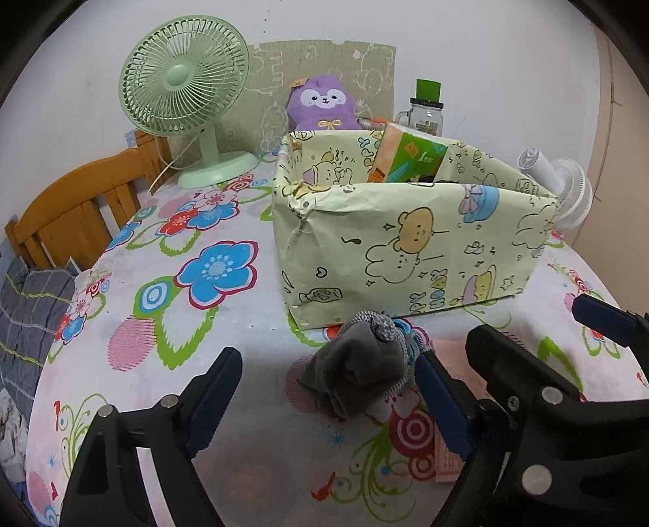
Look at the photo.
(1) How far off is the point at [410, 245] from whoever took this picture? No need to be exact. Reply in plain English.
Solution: From where the picture was taken, the point at [410, 245] is about 0.11 m away.
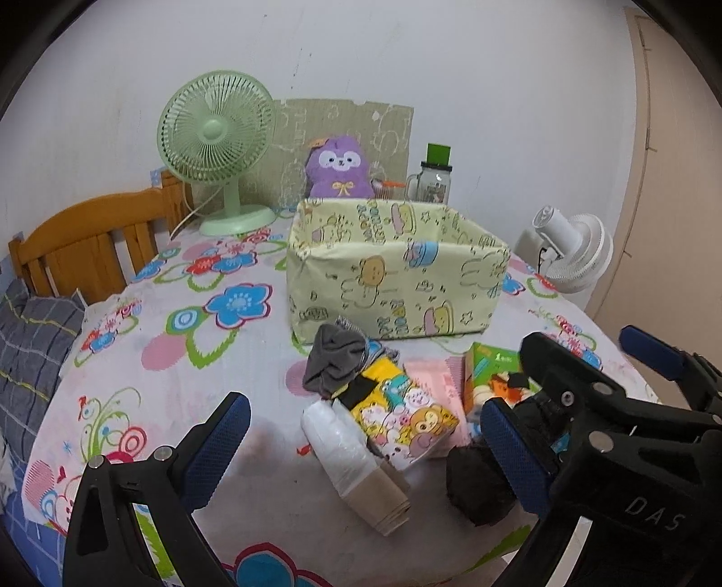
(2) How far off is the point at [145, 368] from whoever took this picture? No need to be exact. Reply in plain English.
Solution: From where the picture was taken, the point at [145, 368] is about 0.20 m away.
